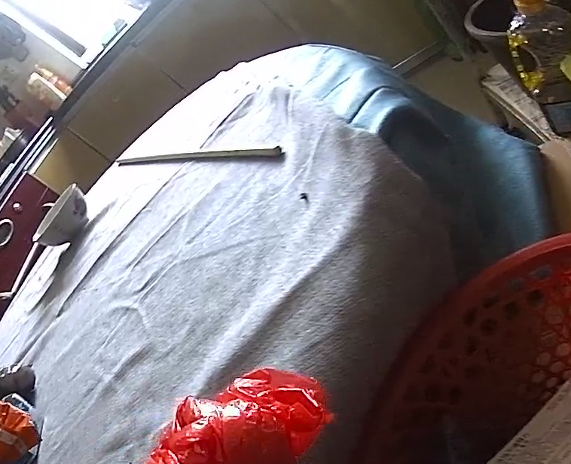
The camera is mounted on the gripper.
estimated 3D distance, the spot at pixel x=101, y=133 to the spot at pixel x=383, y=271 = 168.8 centimeters.
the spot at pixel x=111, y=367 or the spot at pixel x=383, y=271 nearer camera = The spot at pixel x=383, y=271.
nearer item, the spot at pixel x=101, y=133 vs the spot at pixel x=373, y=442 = The spot at pixel x=373, y=442.
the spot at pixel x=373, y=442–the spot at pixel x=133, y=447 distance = 15.1 centimeters.
